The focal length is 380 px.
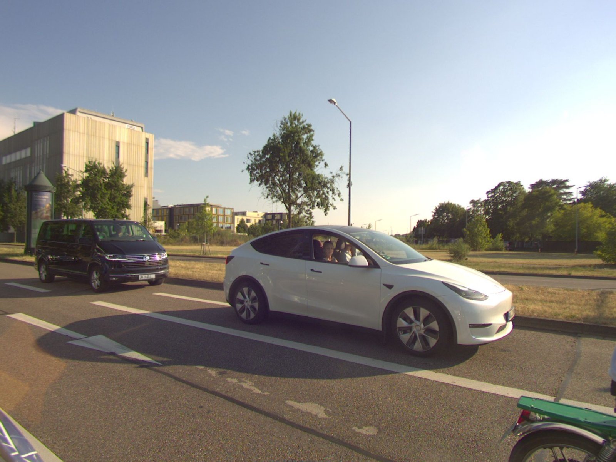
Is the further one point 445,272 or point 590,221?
point 590,221

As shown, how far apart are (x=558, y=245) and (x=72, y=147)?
92.5m

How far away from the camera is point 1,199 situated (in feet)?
224

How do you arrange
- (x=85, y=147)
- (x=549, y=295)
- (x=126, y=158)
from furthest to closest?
(x=126, y=158) → (x=85, y=147) → (x=549, y=295)

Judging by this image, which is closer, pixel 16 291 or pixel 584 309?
pixel 584 309

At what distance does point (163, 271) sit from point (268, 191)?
67.2 feet

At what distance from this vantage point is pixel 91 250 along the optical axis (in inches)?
392

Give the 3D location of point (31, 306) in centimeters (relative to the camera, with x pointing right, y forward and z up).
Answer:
(-584, 802, -154)

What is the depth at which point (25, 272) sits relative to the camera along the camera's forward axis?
15.6m

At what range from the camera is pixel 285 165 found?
87.0 feet

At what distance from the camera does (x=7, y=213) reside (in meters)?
63.9

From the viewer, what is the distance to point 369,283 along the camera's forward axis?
5.00m

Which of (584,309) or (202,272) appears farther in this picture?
(202,272)

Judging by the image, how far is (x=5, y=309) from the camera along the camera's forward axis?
767 cm

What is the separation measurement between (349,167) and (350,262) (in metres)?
21.4

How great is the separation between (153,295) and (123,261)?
131cm

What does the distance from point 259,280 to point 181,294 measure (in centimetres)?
423

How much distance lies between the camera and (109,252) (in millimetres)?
9643

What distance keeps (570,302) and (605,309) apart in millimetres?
744

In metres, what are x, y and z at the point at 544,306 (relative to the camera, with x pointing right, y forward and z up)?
(4.41, 7.24, -1.37)

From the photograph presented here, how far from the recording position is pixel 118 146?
255 feet

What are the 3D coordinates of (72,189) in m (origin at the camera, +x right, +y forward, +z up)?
(-31.73, 51.12, 5.45)

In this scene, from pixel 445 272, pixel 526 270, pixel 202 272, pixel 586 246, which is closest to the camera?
pixel 445 272
